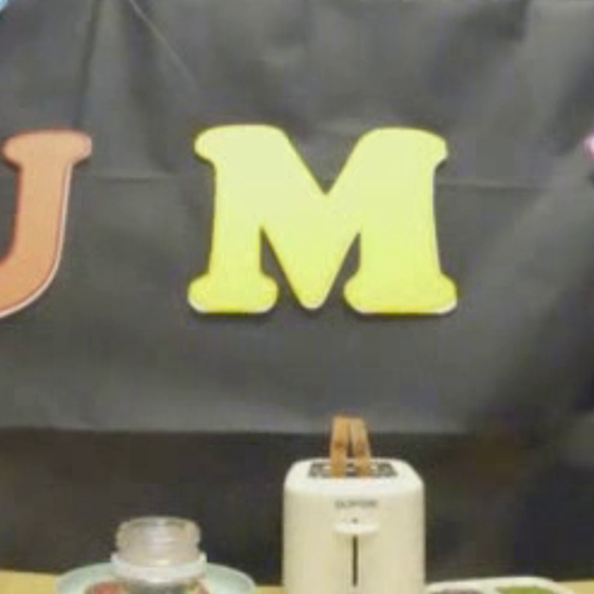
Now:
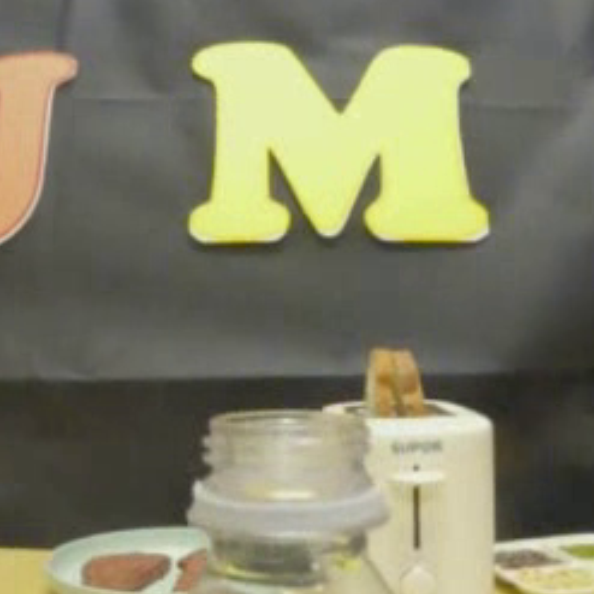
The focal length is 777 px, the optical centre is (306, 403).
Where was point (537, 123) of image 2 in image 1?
[506, 202]
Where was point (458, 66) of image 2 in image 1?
[435, 147]
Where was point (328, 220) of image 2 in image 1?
[311, 293]
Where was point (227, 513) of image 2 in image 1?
[126, 573]
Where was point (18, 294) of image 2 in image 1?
[37, 352]
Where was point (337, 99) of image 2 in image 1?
[324, 180]
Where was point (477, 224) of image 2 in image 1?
[445, 298]
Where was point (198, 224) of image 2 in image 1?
[196, 295]
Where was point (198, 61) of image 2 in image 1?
[200, 142]
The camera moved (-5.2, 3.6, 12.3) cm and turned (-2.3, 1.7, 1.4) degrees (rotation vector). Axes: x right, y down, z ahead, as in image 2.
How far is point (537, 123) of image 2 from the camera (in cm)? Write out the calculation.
Match in image 1: (506, 202)
Lens distortion: too large to triangulate
Depth ≈ 87.5 cm
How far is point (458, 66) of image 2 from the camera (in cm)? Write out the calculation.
Match in image 1: (435, 147)
Lens distortion: too large to triangulate
Depth ≈ 87.3 cm
